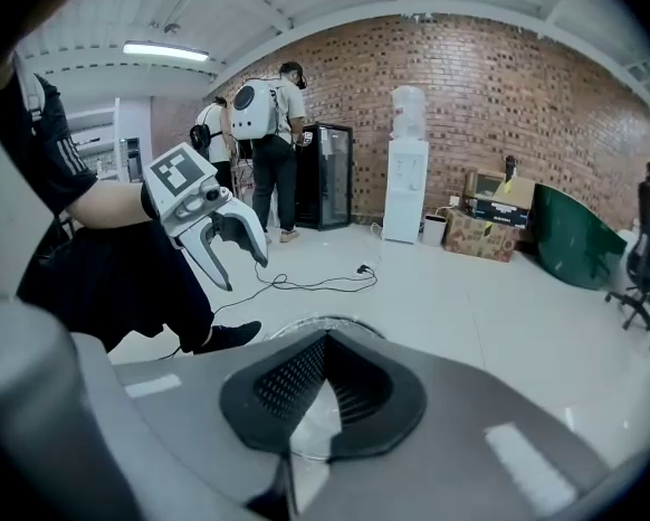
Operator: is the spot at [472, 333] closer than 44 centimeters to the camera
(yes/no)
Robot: No.
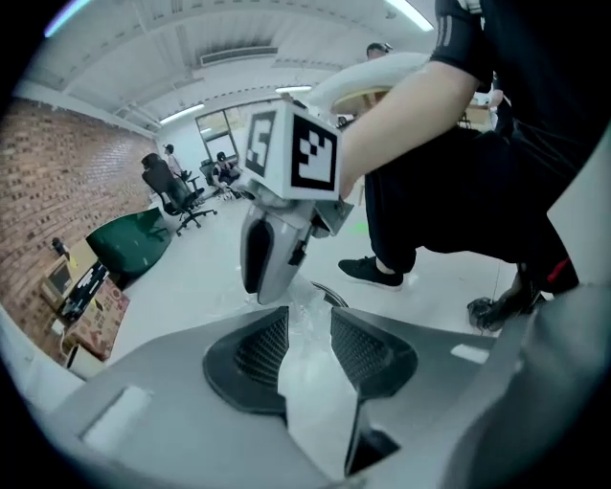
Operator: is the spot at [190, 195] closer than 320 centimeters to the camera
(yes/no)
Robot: Yes.
